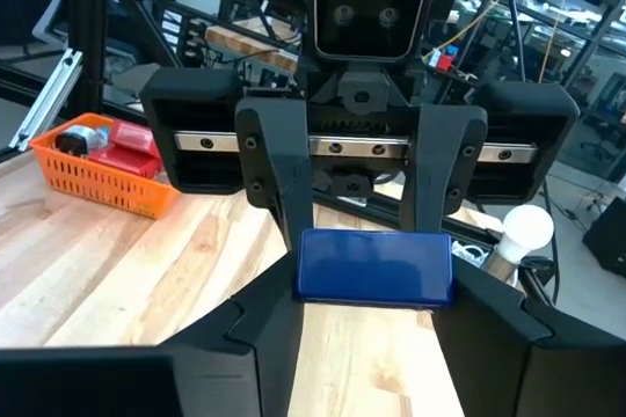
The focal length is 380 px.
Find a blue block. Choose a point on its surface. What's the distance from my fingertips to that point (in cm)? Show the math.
Where the fingertips would meet: pixel (374, 271), depth ≈ 10.9 cm
Blue block: pixel (364, 268), depth ≈ 9.6 cm
Forward = object depth − fingertip depth = 9.6 − 10.9 = -1.3 cm
Right of the fingertips ≈ -0.4 cm
Down from the fingertips ≈ -0.3 cm
Total distance = √(forward² + right² + down²) = √((-1.3)² + (-0.4)² + (-0.3)²) = 1.4 cm
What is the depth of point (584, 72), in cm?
441.6
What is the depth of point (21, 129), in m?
0.468
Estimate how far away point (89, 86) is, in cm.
52.5
